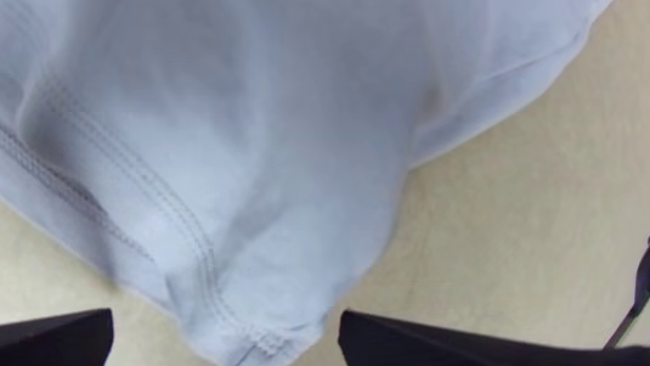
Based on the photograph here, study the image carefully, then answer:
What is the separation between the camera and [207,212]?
0.380ft

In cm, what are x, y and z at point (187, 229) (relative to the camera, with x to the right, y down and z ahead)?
(-3.9, 1.3, 11.5)

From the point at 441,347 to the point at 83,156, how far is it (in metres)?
0.10

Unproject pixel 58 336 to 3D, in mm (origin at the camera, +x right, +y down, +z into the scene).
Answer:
(-51, 30, 66)

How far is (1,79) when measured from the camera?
0.286 feet

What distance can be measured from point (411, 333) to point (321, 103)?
0.07 m

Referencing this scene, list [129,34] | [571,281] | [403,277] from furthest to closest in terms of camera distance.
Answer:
[571,281], [403,277], [129,34]

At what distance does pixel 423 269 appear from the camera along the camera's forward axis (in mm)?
154

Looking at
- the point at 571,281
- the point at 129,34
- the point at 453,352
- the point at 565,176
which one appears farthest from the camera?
the point at 571,281

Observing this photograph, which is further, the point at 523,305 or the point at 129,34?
the point at 523,305

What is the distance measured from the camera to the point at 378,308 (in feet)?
0.49

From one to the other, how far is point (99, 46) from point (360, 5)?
0.259 feet

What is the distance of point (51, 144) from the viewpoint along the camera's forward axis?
9.6cm

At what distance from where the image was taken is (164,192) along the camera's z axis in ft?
0.36

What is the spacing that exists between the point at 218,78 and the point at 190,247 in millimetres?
49

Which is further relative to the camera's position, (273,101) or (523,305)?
(523,305)

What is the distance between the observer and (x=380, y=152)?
130 millimetres

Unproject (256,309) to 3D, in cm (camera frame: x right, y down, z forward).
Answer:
(-2.0, 3.8, 12.2)

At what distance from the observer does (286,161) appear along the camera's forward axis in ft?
0.39

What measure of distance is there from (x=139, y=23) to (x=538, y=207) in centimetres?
17.4

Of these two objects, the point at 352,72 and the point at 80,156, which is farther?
the point at 352,72

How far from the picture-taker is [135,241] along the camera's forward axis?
0.364ft
